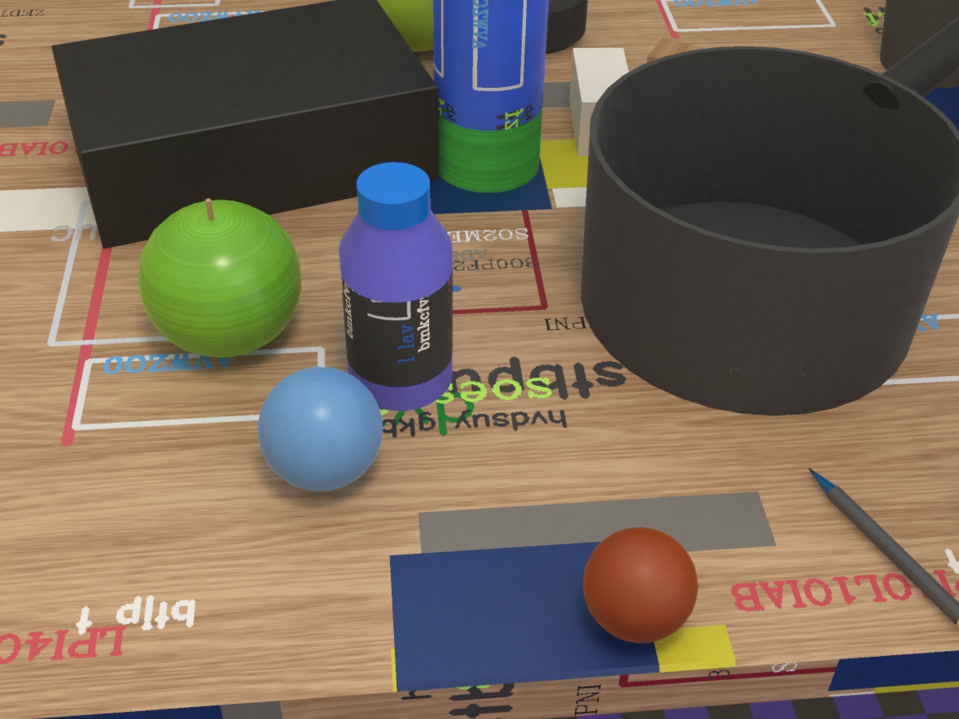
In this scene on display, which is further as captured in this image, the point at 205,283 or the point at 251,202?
the point at 251,202

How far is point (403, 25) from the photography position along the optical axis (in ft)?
2.515

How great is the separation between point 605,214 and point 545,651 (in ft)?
0.643

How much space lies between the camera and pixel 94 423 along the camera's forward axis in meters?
0.557

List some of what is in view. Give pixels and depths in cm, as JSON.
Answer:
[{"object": "bottle", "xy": [397, 289], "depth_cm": 51.8}, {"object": "ball", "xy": [320, 429], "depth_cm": 49.5}]

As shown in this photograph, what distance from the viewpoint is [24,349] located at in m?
0.592

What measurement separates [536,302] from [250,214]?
15.0 centimetres

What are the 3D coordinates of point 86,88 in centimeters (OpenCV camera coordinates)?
(-20.6, -14.2, 65.4)

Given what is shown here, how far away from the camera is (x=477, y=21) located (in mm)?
624

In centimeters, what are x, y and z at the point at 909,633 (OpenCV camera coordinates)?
(16.5, 10.5, 48.0)

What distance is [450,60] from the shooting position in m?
0.647

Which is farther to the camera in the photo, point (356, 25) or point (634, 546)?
point (356, 25)

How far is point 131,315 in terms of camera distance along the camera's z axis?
61.2 cm

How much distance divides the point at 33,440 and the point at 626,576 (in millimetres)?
272

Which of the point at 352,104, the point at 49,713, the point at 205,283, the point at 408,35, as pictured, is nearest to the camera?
the point at 49,713

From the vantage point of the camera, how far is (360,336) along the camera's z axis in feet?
1.781

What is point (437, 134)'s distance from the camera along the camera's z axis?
26.80 inches

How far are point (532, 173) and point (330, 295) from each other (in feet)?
0.488
